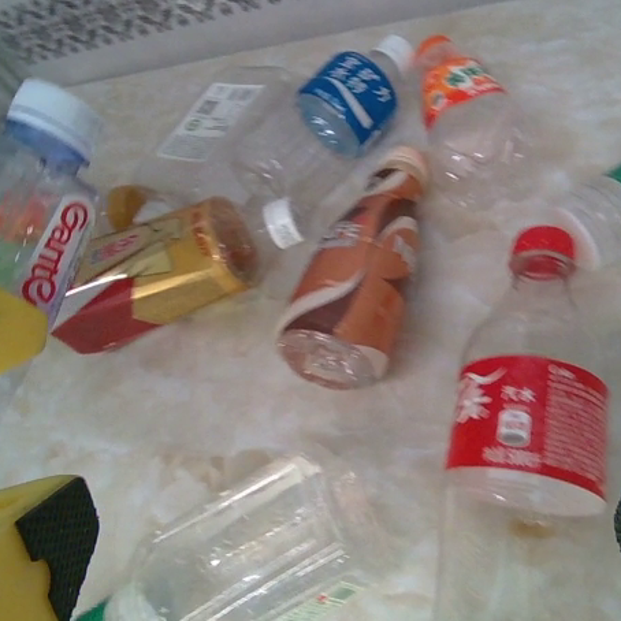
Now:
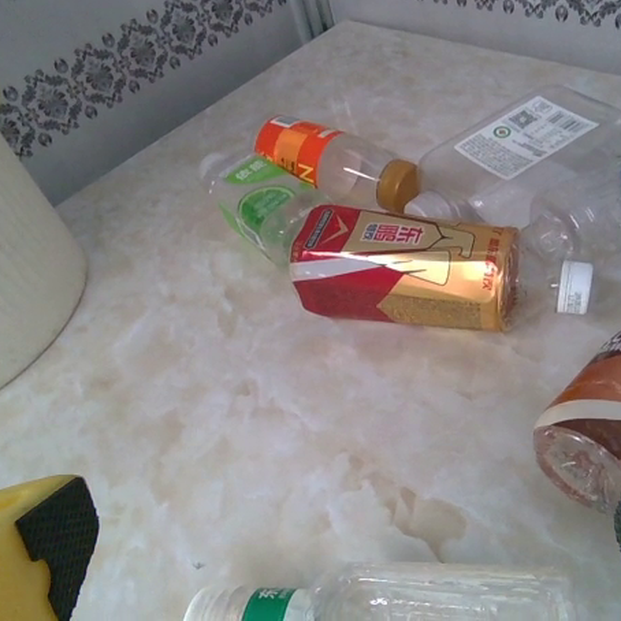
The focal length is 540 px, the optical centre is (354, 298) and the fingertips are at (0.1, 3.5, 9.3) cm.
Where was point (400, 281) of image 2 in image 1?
[134, 286]
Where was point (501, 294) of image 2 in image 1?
[220, 255]
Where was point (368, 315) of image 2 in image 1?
[133, 330]
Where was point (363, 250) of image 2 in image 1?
[92, 276]
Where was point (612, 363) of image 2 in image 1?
[313, 264]
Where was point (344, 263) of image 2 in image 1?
[80, 296]
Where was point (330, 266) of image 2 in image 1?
[70, 304]
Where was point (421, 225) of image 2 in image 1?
[136, 230]
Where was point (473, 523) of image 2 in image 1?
[275, 453]
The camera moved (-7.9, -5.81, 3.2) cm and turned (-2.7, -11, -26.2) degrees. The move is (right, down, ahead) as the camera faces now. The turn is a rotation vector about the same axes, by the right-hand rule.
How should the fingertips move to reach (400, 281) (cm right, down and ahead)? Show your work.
Match in image 1: (134, 286)
Lens distortion: small
With the camera's turn undone = (134, 286) rotated by (2.7, 11, 26.2) degrees = (275, 194)
Disparity in x = 275 - 400 = -125 px
Pixels from centre = 275 - 354 = -79 px
Depth = (focal length * move right - pixels from centre * move ahead) / disparity = (540 * (-7.9) - (-79) * 3.2) / (-125) = (-4266 - (-252.8)) / (-125) = -4013.2 / (-125) = 32.1 cm
Right of the camera = (x - centre x) * depth / focal length = (400 - 354) * 32.1 / 540 = 2.7 cm
Down from the camera = (y - centre y) * depth / focal length = (281 - 298) * 32.1 / 540 = -1.0 cm
From the fingertips = (right, down, depth) - fingertips = (2.7, -1.0, 32.1) - (0.1, 3.5, 9.3) = (2.6, -4.5, 22.8) cm
Is that point where the fingertips would close? no
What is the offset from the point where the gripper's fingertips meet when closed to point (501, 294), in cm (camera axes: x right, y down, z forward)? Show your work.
Match in image 1: (220, 255)
Lens distortion: small
With the camera's turn undone = (220, 255) rotated by (2.7, 11, 26.2) degrees = (360, 201)
Disparity in x = 360 - 501 = -141 px
Pixels from centre = 360 - 354 = 6 px
Depth = (focal length * move right - pixels from centre * move ahead) / disparity = (540 * (-7.9) - 6 * 3.2) / (-141) = (-4266 - 19.2) / (-141) = -4285.2 / (-141) = 30.4 cm
Right of the camera = (x - centre x) * depth / focal length = (501 - 354) * 30.4 / 540 = 8.3 cm
Down from the camera = (y - centre y) * depth / focal length = (294 - 298) * 30.4 / 540 = -0.2 cm
From the fingertips = (right, down, depth) - fingertips = (8.3, -0.2, 30.4) - (0.1, 3.5, 9.3) = (8.2, -3.7, 21.1) cm
Is that point where the fingertips would close? no
